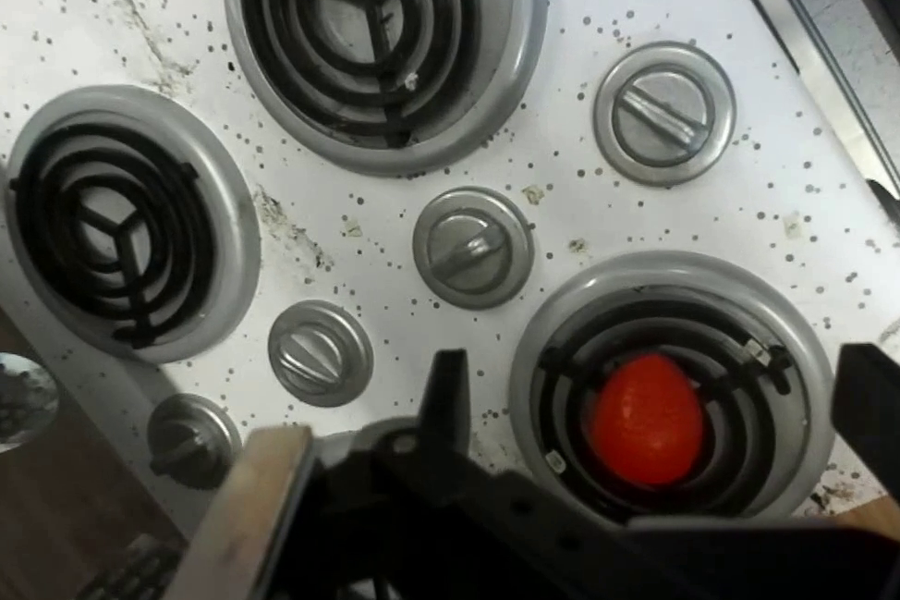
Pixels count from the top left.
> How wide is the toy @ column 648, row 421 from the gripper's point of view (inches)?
1.9 in or so.
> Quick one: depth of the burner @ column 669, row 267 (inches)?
It's roughly 10.7 in from the lens.
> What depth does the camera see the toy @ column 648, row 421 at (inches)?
Maybe 10.3 in.
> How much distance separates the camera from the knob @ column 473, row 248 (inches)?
That's 11.1 in.
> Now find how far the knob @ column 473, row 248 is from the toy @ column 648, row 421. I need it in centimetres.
It comes to 10.0 cm.
